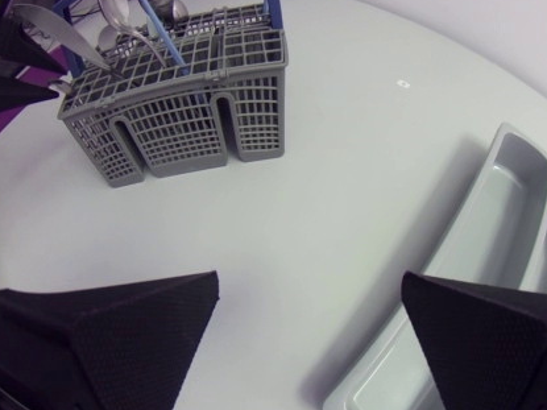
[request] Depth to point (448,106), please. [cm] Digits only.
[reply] 36.3
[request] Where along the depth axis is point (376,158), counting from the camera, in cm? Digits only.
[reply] 31.6
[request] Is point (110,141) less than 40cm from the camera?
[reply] Yes.
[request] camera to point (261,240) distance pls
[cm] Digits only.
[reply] 27.4
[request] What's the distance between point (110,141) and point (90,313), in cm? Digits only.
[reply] 26.3
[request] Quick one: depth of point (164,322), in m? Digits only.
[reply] 0.069
